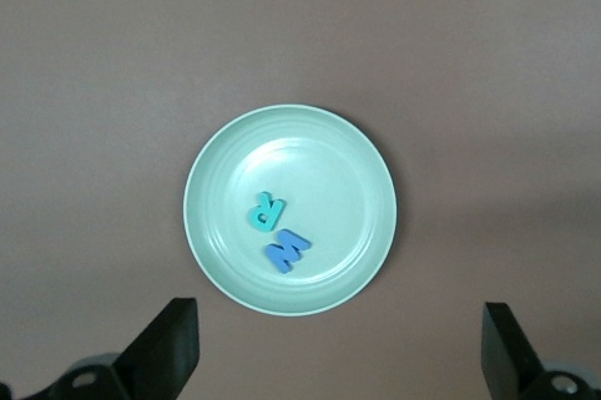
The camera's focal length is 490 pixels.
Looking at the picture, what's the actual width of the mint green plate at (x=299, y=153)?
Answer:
From the image, the width of the mint green plate at (x=299, y=153) is estimated at 19.9 centimeters.
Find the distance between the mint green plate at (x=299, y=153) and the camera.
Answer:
Looking through the camera, the mint green plate at (x=299, y=153) is about 46.9 centimeters away.
